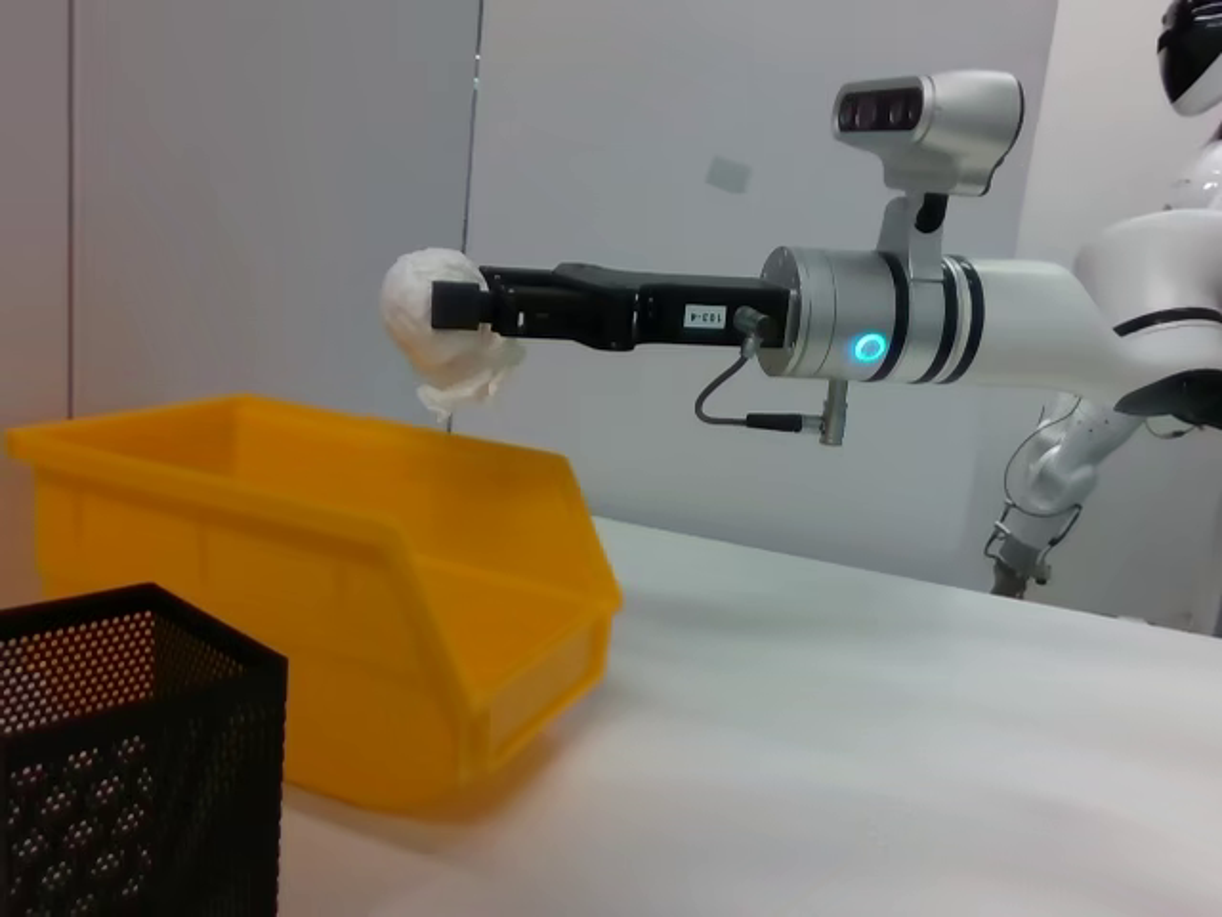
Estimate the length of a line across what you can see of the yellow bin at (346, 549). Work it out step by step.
Physical size: about 23.6 cm
Edges: (38, 549), (604, 658)
Size in pixels = sqrt((604 - 38)^2 + (658 - 549)^2) = 576 px
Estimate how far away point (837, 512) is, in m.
0.870
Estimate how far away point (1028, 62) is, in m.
0.785
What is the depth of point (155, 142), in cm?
55.8
